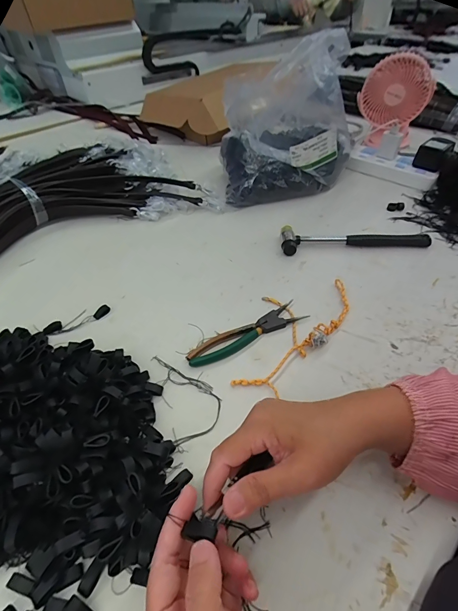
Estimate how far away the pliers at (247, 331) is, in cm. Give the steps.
Edge pixels: (195, 367), (307, 315)
Real size across the view ≈ 15.7 cm
Size in the image = √((307 - 195)² + (367 - 315)²) = 123 px
Focal length ≈ 320 px
Depth = focal length × real size / size in the image = 320 × 15.7 / 123 = 40.8 cm
